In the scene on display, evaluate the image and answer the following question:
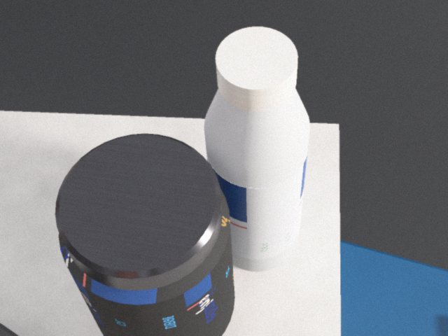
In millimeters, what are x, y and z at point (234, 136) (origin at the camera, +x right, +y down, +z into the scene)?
(4, -12, 286)

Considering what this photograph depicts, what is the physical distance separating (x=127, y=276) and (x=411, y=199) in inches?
26.87

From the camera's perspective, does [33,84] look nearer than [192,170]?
No

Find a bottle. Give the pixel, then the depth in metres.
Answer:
(259, 145), 0.286 metres

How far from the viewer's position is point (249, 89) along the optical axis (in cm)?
26.2

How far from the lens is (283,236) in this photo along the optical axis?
0.352m

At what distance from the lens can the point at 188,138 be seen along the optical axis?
1.388 feet

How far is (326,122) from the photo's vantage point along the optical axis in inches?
32.48

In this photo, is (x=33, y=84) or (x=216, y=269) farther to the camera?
(x=33, y=84)

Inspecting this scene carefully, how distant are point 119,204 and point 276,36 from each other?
0.286 feet

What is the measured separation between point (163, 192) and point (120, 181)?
0.018 metres

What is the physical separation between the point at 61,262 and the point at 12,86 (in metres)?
0.654

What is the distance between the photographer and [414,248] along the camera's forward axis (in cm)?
99.3

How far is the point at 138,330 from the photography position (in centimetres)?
30.6

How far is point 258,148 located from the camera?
28.7cm

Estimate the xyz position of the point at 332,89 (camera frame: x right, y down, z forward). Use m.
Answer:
(0.114, -0.082, 0.774)

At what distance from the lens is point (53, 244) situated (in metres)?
0.390

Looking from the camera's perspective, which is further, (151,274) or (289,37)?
(289,37)
